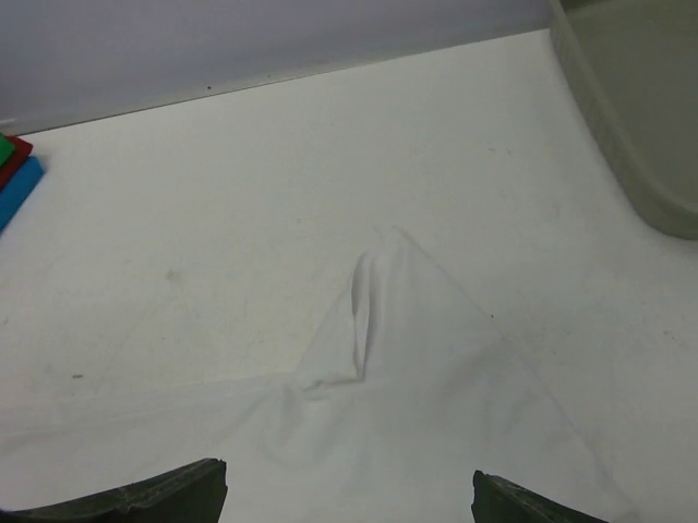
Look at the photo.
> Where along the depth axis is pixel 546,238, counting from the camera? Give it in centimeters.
34.0 cm
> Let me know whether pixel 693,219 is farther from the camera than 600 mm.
Nope
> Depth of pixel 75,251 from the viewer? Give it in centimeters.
41.0 cm
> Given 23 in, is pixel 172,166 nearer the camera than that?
Yep
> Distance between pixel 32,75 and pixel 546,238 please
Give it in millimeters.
612 mm
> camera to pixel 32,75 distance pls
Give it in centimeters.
52.1 cm
